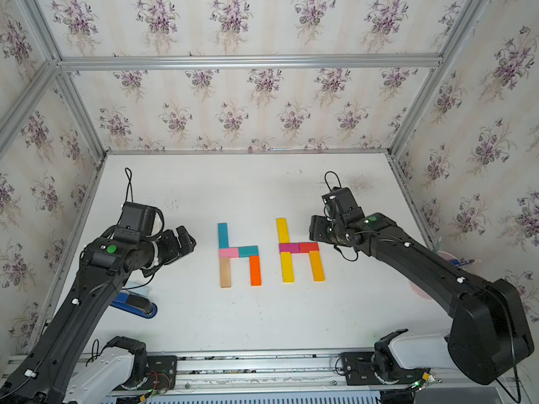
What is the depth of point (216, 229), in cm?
100.7
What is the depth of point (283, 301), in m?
0.865
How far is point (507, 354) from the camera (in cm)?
42.9
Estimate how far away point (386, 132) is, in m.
1.219
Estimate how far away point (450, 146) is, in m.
0.985
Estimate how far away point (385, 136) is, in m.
1.240
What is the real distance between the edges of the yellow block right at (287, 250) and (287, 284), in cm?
10.0
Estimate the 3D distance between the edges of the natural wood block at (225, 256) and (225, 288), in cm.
9.2
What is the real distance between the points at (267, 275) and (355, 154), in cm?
65.0
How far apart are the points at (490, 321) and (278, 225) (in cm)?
63.4
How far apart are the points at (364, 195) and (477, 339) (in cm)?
72.4
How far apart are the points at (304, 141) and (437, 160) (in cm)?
46.2
